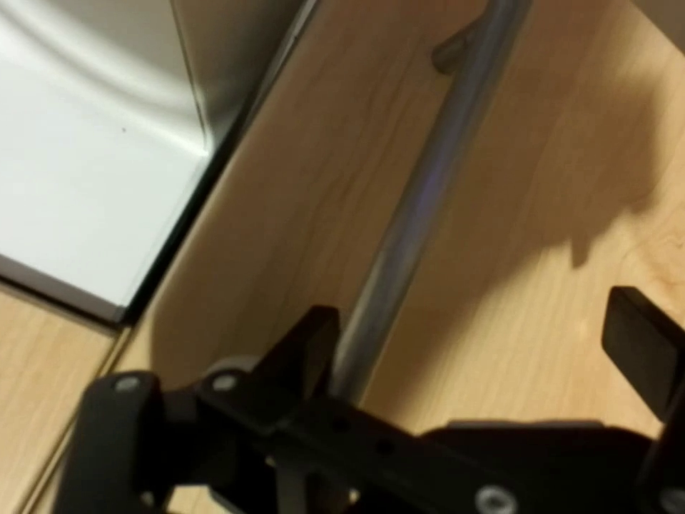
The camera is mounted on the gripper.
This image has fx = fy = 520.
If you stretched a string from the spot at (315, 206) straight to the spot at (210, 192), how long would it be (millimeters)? 37 millimeters.
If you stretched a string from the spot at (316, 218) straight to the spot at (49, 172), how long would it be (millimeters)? 86 millimeters.
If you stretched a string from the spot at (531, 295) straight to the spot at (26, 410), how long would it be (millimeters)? 204 millimeters.
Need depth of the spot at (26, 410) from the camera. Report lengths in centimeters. 15.5 centimeters.
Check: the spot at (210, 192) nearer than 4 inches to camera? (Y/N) N.
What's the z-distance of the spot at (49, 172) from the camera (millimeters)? 170 millimeters.
